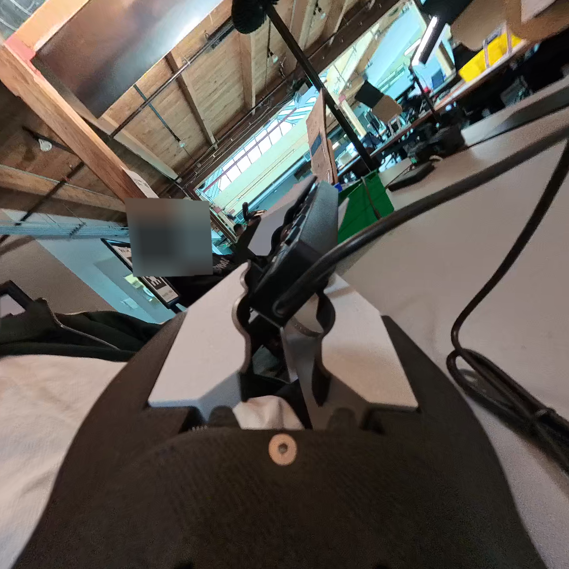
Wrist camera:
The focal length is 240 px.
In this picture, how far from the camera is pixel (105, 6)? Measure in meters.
1.730 meters
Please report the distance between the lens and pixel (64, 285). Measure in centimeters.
357.1 centimeters
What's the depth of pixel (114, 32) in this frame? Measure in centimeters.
176.9 centimeters
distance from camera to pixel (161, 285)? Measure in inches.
37.2 inches
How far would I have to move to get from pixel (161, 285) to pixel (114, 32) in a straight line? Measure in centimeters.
218.8 centimeters
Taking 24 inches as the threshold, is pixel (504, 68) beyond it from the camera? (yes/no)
yes
